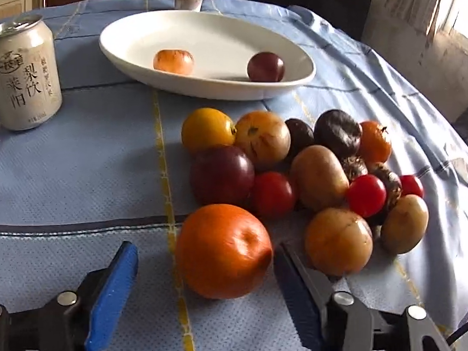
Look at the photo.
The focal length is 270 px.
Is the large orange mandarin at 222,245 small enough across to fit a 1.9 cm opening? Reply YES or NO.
NO

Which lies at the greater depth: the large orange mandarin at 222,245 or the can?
can

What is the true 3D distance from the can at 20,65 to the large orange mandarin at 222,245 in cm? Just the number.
18.7

